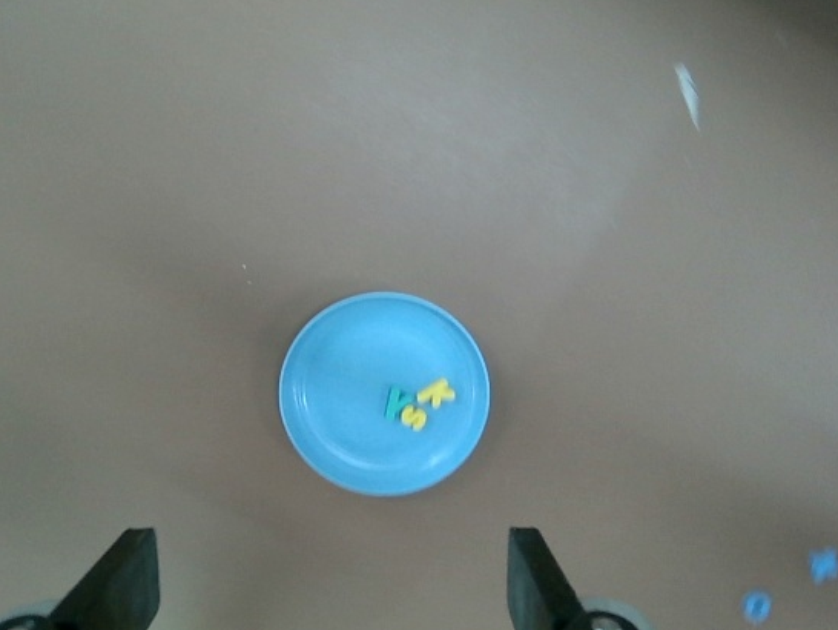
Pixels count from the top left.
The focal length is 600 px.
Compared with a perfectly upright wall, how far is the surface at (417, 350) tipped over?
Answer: 89 degrees.
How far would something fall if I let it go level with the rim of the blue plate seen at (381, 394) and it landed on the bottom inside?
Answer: 2.1 centimeters.
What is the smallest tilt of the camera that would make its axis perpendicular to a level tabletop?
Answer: 11 degrees.
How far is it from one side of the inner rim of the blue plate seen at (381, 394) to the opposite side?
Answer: 18.8 centimeters.
